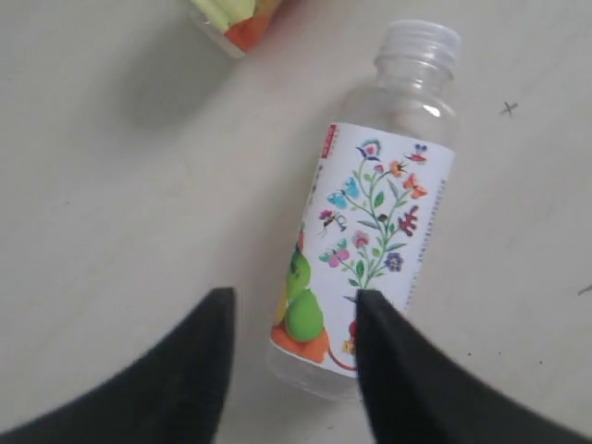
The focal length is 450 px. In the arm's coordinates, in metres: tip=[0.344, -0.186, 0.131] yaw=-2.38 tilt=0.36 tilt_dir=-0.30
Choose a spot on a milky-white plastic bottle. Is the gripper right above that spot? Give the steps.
Milky-white plastic bottle: at (391, 133)
Spot straight below the gripper: (332, 261)
Offset right in the image ≈ 0.025 m
Offset up in the image ≈ 0.058 m
Image right, in the arm's axes = (cos(yaw), sin(yaw)) = (cos(-2.38), sin(-2.38)) = (-0.724, -0.690)
Image up, in the arm's axes = (-sin(yaw), cos(yaw)) = (0.690, -0.724)
Move = offset right × image right + offset up × image up = 0.025 × (-0.724, -0.690) + 0.058 × (0.690, -0.724) = (0.022, -0.059) m
New position = tip + move = (0.344, -0.186) + (0.022, -0.059) = (0.366, -0.245) m
Length of the move = √(0.022² + (-0.059)²) = 0.063 m
Lined up (within 0.02 m)? 0.063 ≥ 0.02, so no
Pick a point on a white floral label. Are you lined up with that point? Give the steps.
White floral label: at (379, 184)
Spot straight below the gripper: (332, 261)
Offset right in the image ≈ 0.020 m
Offset up in the image ≈ 0.035 m
Image right, in the arm's axes = (cos(yaw), sin(yaw)) = (cos(-2.38), sin(-2.38)) = (-0.724, -0.690)
Image up, in the arm's axes = (-sin(yaw), cos(yaw)) = (0.690, -0.724)
Move = offset right × image right + offset up × image up = 0.020 × (-0.724, -0.690) + 0.035 × (0.690, -0.724) = (0.010, -0.039) m
New position = tip + move = (0.344, -0.186) + (0.010, -0.039) = (0.354, -0.225) m
Length of the move = √(0.010² + (-0.039)²) = 0.040 m
Lined up (within 0.02 m)? 0.040 ≥ 0.02, so no
